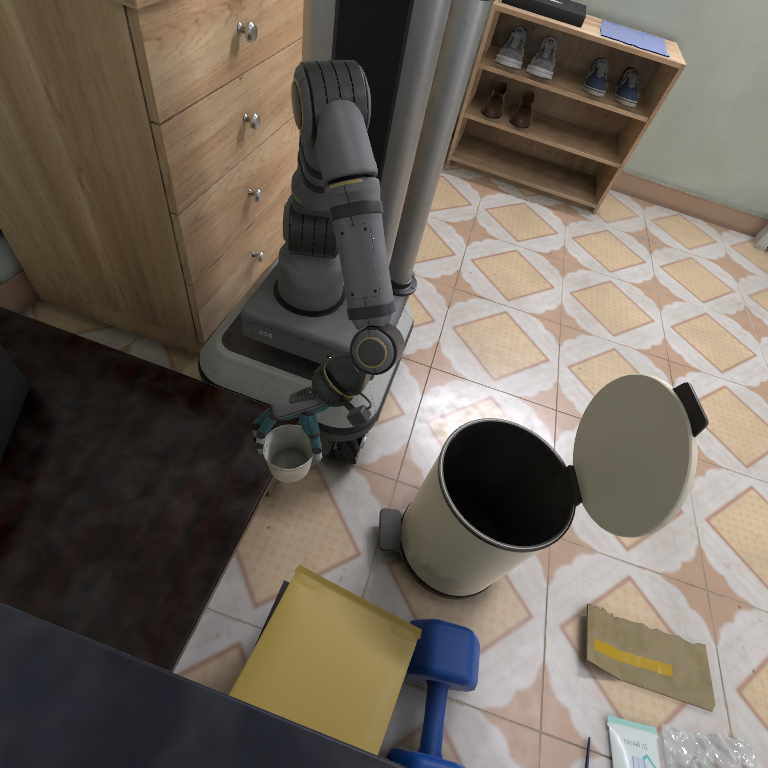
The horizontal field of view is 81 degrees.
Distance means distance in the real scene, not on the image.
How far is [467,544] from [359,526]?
351mm

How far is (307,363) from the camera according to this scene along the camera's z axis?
98.0 centimetres

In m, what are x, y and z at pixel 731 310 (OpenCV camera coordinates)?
(1.437, -0.304, 1.856)

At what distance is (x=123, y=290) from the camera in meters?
1.113

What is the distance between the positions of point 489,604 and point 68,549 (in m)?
0.805

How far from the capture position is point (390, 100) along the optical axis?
78.1 cm

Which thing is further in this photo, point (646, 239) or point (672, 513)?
point (646, 239)

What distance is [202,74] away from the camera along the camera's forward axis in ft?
2.652

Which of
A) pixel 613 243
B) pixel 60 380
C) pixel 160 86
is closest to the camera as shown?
pixel 160 86

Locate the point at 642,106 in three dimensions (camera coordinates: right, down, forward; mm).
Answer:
(1084, -1163, 1882)

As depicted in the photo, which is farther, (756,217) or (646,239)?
(756,217)

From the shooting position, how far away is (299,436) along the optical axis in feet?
2.359

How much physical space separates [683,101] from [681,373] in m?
1.325

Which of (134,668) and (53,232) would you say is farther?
(53,232)

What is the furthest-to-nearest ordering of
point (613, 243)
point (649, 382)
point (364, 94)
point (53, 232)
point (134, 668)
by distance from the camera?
point (613, 243) > point (53, 232) > point (649, 382) > point (364, 94) > point (134, 668)

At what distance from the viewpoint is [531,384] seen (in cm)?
140.1

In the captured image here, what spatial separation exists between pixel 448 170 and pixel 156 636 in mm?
2137

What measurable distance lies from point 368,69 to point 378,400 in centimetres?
62.6

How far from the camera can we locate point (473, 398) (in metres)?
1.325

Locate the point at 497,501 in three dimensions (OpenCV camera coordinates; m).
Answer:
(0.262, 0.271, 1.036)

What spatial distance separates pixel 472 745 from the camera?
2.715ft

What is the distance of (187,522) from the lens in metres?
0.733

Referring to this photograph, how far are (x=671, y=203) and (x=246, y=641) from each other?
266.2cm
